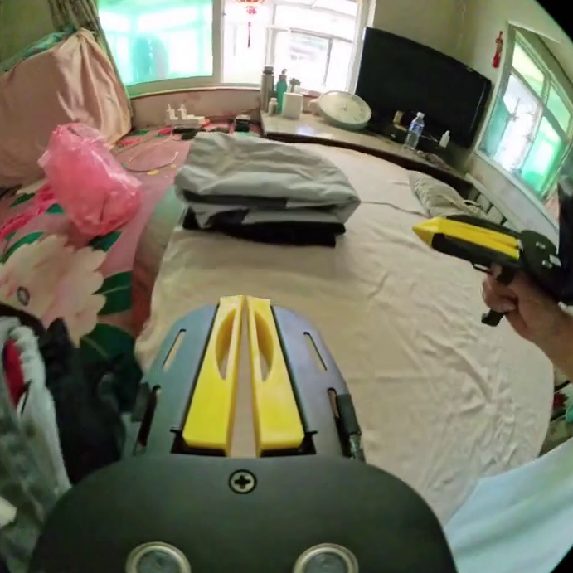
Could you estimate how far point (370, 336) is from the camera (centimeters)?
39.2 cm.
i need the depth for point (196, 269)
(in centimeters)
41.9 cm.
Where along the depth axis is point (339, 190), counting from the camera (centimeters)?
43.8 cm.
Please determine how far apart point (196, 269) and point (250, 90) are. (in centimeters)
169.8 cm.
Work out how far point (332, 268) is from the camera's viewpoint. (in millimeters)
482 mm.
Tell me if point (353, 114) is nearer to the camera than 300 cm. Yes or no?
Yes.
